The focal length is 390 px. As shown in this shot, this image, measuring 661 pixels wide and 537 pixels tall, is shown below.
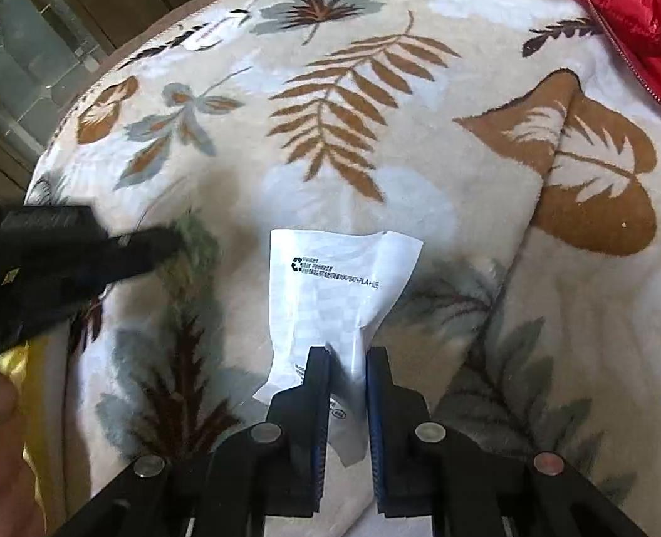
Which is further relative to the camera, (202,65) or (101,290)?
(202,65)

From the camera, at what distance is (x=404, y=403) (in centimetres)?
9.1

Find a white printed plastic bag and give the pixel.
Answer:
(339, 286)

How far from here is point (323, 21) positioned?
1.072ft

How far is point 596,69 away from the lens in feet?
0.63

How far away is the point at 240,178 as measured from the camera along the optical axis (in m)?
0.26

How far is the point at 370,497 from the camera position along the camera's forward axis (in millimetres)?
139

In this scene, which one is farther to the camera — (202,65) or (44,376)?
(202,65)

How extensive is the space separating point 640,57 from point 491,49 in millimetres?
112

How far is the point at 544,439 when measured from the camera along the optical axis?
132 millimetres

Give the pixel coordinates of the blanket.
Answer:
[602,335]

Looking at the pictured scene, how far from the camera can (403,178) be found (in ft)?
0.70

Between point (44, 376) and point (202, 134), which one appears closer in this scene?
point (44, 376)

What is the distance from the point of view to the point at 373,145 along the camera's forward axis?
23.2cm

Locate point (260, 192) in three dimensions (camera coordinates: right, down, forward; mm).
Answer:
(-45, -49, 245)

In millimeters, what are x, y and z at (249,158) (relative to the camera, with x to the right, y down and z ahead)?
(-58, -77, 262)

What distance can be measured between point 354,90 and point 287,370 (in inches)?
8.07

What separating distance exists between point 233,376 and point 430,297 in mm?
109

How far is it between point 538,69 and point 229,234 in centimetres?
23.7
